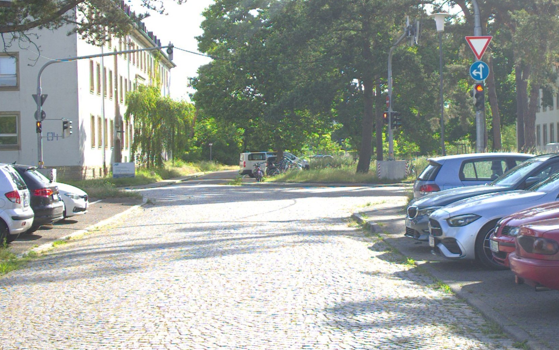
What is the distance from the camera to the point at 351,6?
61.9m

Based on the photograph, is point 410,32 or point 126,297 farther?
point 410,32

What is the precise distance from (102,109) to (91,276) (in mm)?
58830

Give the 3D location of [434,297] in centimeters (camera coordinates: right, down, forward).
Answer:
(169, 132, 1266)

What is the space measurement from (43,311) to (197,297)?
166 cm

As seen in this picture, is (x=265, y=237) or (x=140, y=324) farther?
(x=265, y=237)

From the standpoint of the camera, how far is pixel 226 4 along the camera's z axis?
256 ft

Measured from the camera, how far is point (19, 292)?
1329 cm

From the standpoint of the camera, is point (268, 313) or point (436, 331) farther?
point (268, 313)

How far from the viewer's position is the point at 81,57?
2329 inches

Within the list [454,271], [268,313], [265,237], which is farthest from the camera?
[265,237]

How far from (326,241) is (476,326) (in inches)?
364

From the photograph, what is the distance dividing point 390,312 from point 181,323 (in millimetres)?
2147

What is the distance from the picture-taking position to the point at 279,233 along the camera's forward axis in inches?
862

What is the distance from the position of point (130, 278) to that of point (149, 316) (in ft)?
11.4

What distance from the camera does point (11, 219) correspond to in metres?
19.7

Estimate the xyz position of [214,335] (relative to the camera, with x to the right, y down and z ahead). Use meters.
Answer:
(-0.54, 1.33, 9.75)

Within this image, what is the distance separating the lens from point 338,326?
10.3 m

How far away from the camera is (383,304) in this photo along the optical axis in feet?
39.3

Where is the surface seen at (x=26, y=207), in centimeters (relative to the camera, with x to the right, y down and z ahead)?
(-429, 55, 1981)

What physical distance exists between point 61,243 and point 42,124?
48.0 metres

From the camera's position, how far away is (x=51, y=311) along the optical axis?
454 inches

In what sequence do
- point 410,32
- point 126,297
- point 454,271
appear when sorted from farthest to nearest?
point 410,32 → point 454,271 → point 126,297
